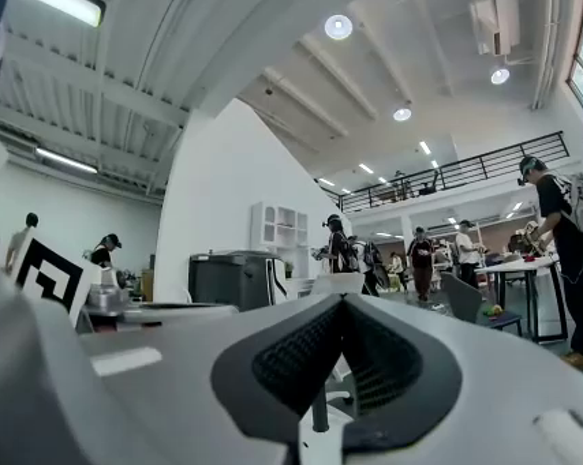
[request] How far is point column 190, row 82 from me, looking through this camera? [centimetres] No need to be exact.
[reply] roughly 166 centimetres
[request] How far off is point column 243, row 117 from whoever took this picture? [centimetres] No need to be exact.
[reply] roughly 311 centimetres
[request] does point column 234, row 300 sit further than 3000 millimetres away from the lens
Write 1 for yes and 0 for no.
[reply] 0
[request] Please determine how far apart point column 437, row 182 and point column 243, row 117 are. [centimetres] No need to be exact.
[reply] roughly 579 centimetres
